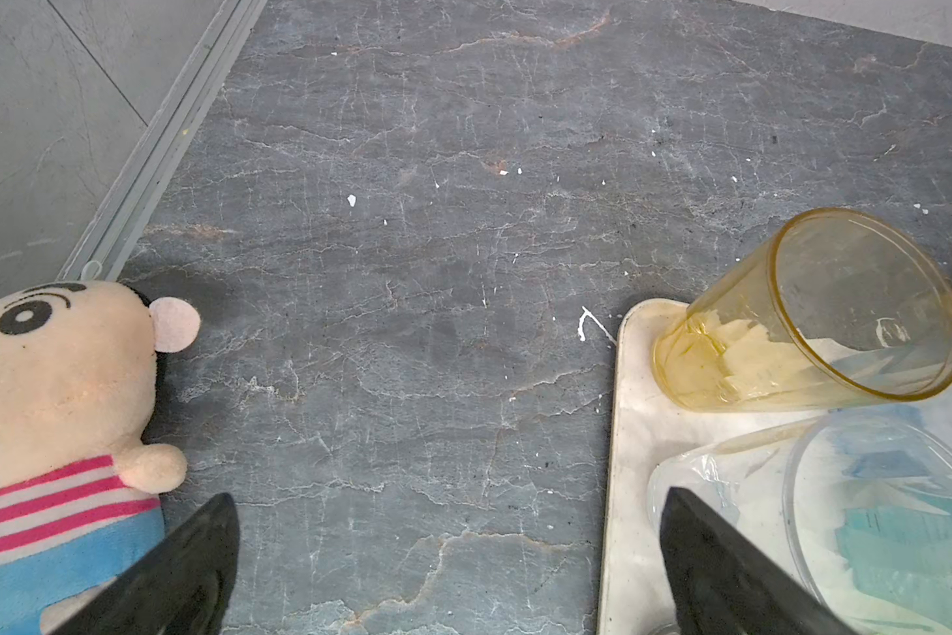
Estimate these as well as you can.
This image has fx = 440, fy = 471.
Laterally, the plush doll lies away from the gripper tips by 21cm left.
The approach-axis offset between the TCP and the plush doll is 10cm.
